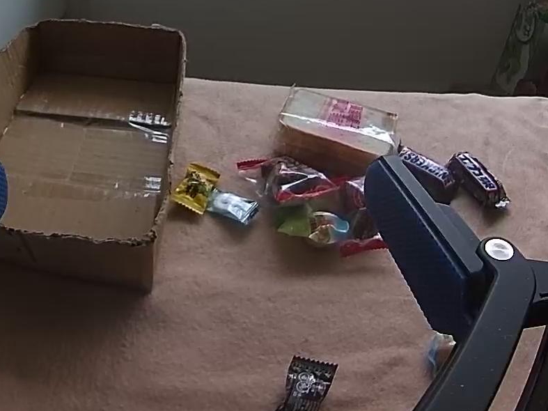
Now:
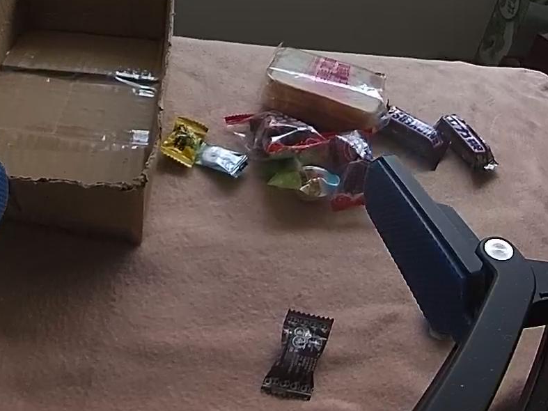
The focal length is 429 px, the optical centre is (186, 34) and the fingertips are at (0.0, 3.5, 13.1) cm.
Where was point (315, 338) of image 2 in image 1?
[318, 383]
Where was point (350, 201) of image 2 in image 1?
[359, 247]
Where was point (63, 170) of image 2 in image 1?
[77, 220]
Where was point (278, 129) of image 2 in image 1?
[289, 177]
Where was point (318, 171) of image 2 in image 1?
[328, 217]
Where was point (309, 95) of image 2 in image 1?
[320, 140]
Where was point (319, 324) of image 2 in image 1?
[323, 369]
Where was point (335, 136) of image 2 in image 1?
[345, 182]
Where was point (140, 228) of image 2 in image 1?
[151, 277]
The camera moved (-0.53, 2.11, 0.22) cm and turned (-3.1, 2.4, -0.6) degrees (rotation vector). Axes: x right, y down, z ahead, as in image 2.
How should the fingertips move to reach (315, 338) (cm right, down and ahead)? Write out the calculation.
Same point in image 1: (318, 383)
Lens distortion: too large to triangulate
Depth by eye ≈ 18.8 cm
Right of the camera ≈ 7.2 cm
Down from the camera ≈ 17.0 cm
Offset = (right, down, depth) − fingertips = (7.2, 17.0, 18.8) − (0.0, 3.5, 13.1) = (7.2, 13.5, 5.7) cm
Is that point where the fingertips would close? no
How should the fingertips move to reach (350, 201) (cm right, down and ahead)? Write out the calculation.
Same point in image 1: (359, 247)
Lens distortion: too large to triangulate
Depth by eye ≈ 28.0 cm
Right of the camera ≈ 12.0 cm
Down from the camera ≈ 12.2 cm
Offset = (right, down, depth) − fingertips = (12.0, 12.2, 28.0) − (0.0, 3.5, 13.1) = (12.0, 8.7, 14.9) cm
Is that point where the fingertips would close? no
